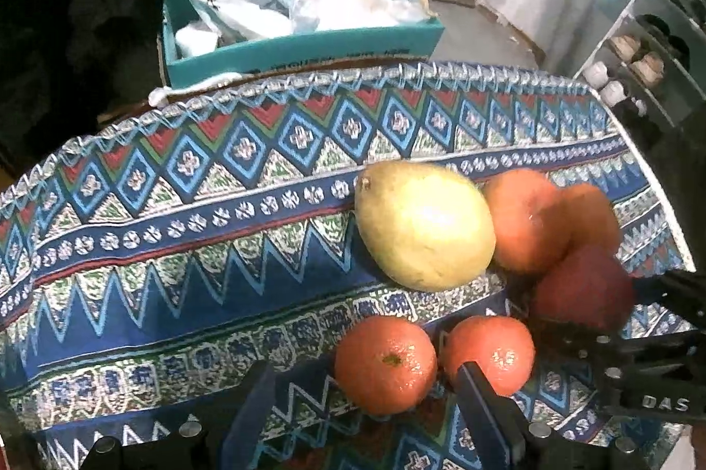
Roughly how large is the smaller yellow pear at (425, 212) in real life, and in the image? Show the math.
Real span ≈ 6.1 cm
Opposite edges: (425, 163), (425, 290)
Apparent span = 290 - 163 = 127 px
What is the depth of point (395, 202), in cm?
13.3
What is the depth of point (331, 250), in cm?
17.9
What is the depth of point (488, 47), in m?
0.981
